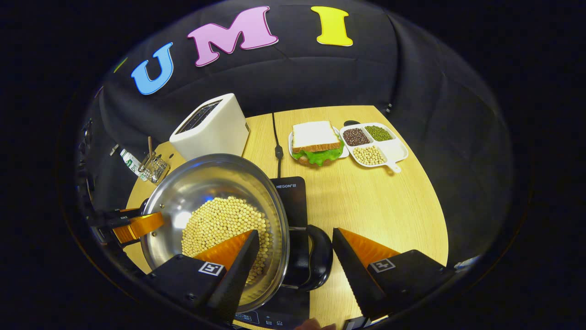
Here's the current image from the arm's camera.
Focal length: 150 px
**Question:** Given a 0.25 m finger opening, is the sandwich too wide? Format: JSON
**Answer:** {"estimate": false}

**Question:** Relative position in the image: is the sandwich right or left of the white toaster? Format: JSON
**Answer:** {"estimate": "right"}

